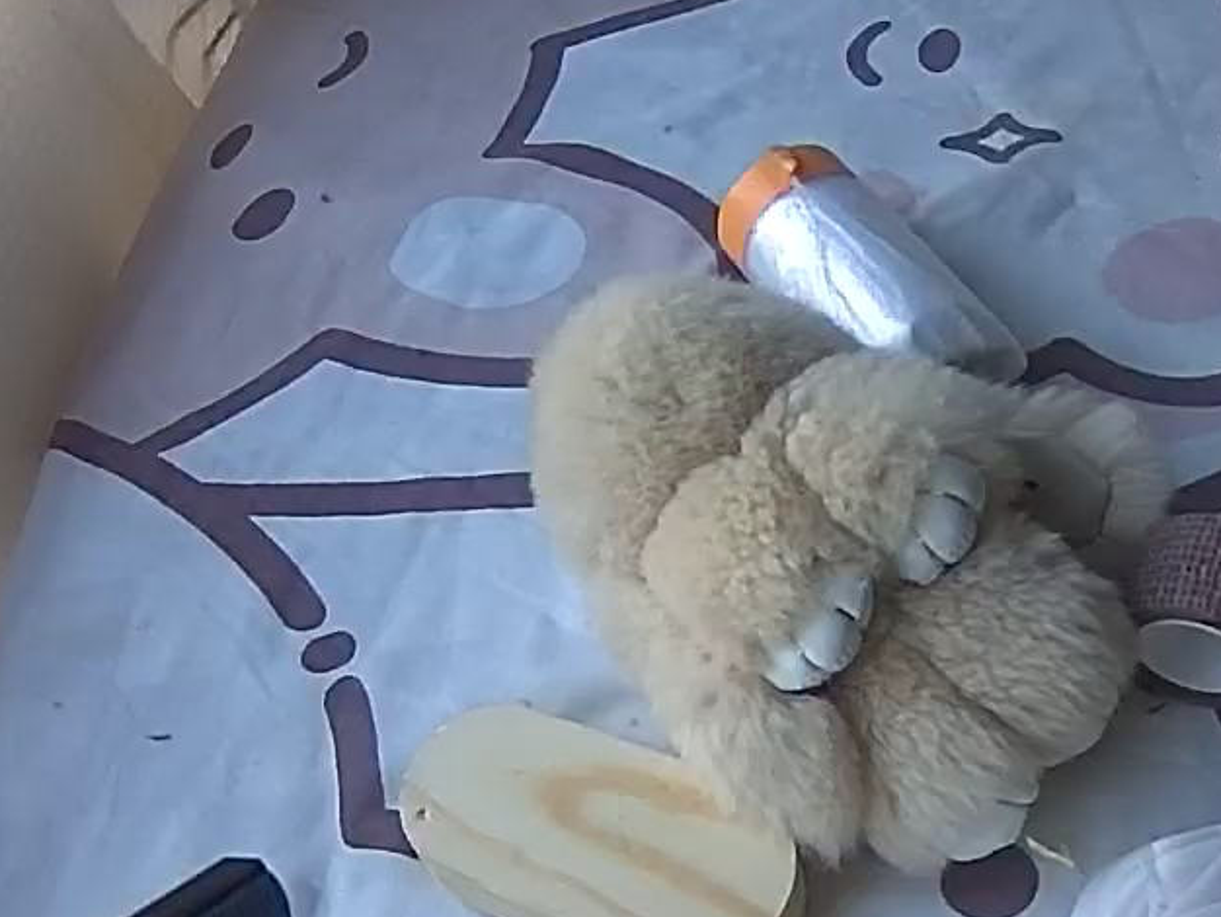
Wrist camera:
On a slide of this picture viewed from its reverse side, which way from the orange cap at pixel (790, 162) is the wooden block at pixel (541, 822), right or left?
right
In the camera image, the wooden block at pixel (541, 822) is absent from which side of the beige plush toy: right or left?
right
With image rows numbered from the top starting at zero, is the row number of the beige plush toy smaller than that of the wooden block at pixel (541, 822)?
yes
Which way should the camera turn, left or right, for the beige plush toy to leave the frame before whatever is at the centre of the current view does?
left
